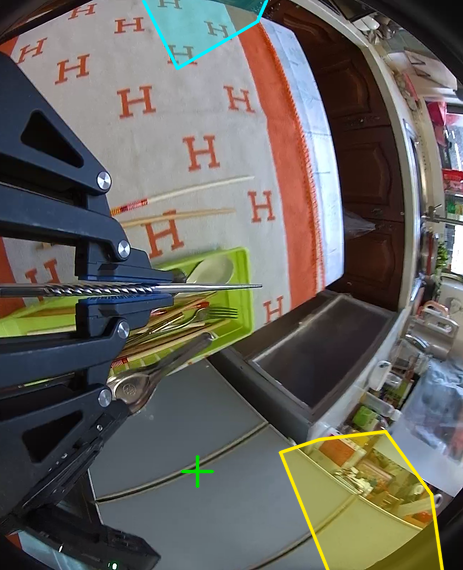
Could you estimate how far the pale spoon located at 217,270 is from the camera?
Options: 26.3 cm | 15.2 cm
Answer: 26.3 cm
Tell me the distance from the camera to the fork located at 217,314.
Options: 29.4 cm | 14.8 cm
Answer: 29.4 cm
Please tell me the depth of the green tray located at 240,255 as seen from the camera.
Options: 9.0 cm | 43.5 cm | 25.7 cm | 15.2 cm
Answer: 25.7 cm
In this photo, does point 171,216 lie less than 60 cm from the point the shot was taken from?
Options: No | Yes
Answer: Yes
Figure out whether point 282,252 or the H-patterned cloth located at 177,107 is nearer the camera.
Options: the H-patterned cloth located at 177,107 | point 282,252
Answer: the H-patterned cloth located at 177,107
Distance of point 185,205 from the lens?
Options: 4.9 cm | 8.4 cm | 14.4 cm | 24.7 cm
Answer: 24.7 cm
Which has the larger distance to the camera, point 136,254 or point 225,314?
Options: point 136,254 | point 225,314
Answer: point 225,314
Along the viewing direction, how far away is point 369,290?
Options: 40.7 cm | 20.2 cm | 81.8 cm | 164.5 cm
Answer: 81.8 cm
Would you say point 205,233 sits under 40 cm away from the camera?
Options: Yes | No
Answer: Yes
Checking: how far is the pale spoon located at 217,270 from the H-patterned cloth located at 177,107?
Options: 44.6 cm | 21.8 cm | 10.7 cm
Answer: 21.8 cm
